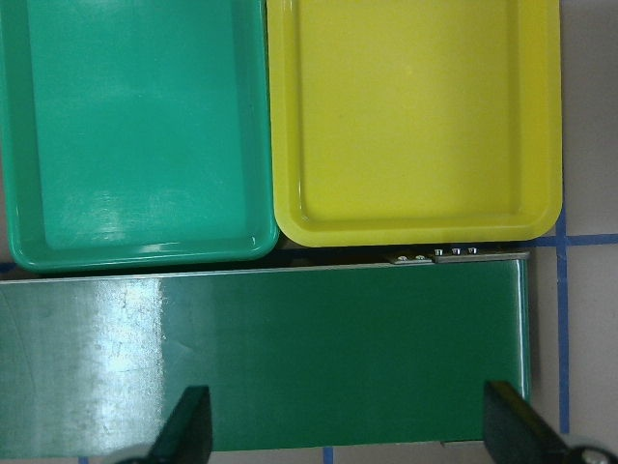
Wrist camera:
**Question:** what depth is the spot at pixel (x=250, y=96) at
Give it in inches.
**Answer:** Around 17.0 inches.

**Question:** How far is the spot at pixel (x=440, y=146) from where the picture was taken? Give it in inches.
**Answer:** The camera is 17.2 inches from the spot at pixel (x=440, y=146).

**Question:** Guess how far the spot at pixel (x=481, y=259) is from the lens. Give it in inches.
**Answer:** The spot at pixel (x=481, y=259) sits about 14.6 inches away.

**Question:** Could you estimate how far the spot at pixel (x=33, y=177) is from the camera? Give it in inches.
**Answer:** 17.0 inches from the camera.

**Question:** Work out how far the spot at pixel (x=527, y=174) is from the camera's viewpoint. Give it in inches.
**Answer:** 16.9 inches, roughly.

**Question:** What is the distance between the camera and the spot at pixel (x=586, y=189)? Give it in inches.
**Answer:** The depth is 17.3 inches.

